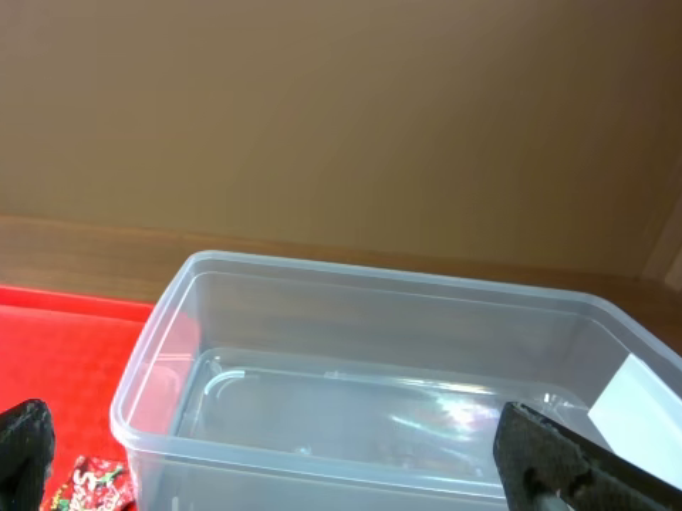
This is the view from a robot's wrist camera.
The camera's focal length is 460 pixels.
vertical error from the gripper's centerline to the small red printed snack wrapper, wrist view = Down 16.0cm
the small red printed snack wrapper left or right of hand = Left
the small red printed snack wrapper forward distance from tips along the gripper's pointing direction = 10.9cm
